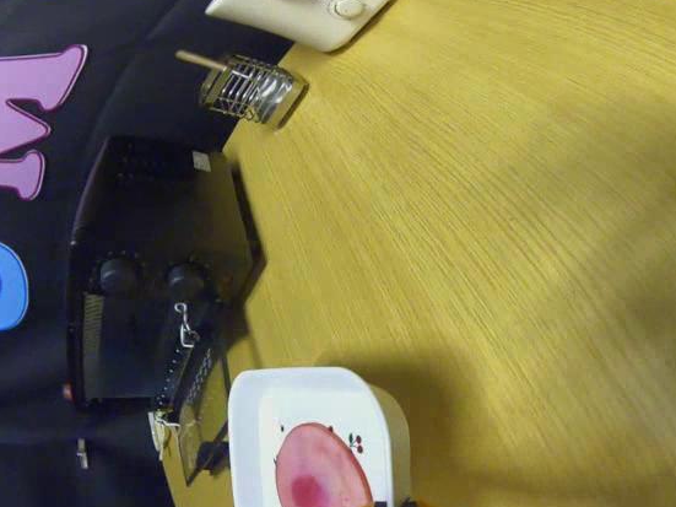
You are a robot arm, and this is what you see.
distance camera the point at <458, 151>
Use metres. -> 0.233 m
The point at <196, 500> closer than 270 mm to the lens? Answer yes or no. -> no
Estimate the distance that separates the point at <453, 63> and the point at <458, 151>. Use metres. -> 0.092 m
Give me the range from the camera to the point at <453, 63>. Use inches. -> 10.0 in
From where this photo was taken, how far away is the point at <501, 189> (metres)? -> 0.203 m
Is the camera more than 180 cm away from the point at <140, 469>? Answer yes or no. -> no
